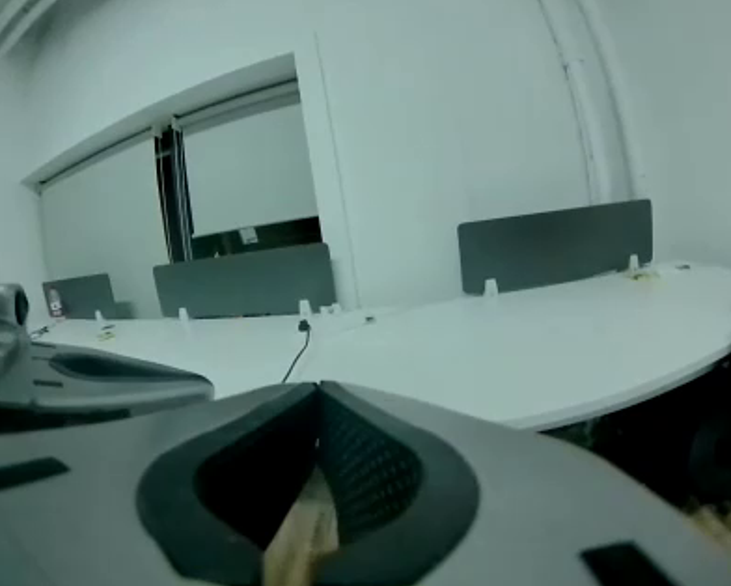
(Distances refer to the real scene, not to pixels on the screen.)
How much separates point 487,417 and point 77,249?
2169 mm

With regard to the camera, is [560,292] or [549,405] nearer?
[549,405]

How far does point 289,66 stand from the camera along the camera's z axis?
2.963 ft

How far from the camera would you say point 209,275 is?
98.2cm

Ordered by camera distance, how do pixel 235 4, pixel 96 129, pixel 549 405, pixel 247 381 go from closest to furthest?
pixel 549 405 < pixel 247 381 < pixel 235 4 < pixel 96 129

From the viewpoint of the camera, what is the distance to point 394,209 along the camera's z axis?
980 mm

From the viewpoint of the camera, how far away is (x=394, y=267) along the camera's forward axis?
3.379 feet

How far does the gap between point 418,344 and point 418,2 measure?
123.5 cm

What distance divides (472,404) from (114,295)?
1809 mm

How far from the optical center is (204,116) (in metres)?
1.047

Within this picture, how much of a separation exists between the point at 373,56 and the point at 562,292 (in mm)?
1048

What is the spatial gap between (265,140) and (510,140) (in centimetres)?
100.7

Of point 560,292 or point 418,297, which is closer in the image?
point 560,292

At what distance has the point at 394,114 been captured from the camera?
35.22 inches

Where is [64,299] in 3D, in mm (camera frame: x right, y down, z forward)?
(-1710, 111, 1109)

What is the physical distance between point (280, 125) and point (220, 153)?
1.061 ft

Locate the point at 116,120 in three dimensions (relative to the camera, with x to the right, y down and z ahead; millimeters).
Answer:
(-1214, -822, 907)

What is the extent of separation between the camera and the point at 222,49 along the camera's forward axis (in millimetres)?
828

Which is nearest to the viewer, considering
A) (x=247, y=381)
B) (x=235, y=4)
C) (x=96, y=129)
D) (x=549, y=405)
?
(x=549, y=405)

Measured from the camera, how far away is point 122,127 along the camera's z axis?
964 mm

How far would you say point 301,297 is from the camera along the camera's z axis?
0.981 metres

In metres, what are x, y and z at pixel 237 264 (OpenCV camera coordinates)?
(-0.463, -0.098, 0.961)

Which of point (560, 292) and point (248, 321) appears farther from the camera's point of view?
point (248, 321)
